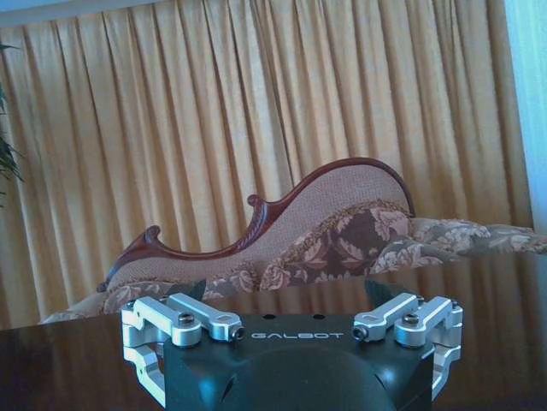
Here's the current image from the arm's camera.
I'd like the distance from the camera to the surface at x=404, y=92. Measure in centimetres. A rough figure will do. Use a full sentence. Along the camera's viewing axis, the surface at x=404, y=92 is 224 cm out.
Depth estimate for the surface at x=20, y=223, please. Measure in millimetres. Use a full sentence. The range from the camera to the surface at x=20, y=223 is 2285 mm.
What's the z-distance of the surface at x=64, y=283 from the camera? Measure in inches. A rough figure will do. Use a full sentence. The range from the camera to the surface at x=64, y=283 is 90 in.
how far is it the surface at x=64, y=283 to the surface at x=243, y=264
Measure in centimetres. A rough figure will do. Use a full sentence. Going straight from the surface at x=64, y=283 to the surface at x=243, y=264 covers 149 cm.
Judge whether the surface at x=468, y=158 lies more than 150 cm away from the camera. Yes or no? yes
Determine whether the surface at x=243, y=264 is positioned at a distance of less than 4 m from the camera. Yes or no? yes
